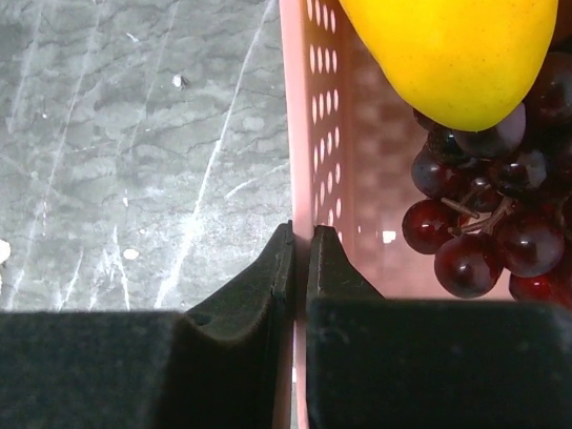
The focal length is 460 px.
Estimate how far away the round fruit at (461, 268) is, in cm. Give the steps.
Real size ≈ 2.0 cm
Opposite edges: (439, 279), (495, 254)
Size in the image = √((495 - 439)² + (279 - 254)²) = 61 px
Depth = focal length × real size / size in the image = 460 × 2.0 / 61 = 15.1 cm
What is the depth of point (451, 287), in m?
0.150
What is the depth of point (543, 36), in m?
0.104
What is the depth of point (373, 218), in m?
0.204
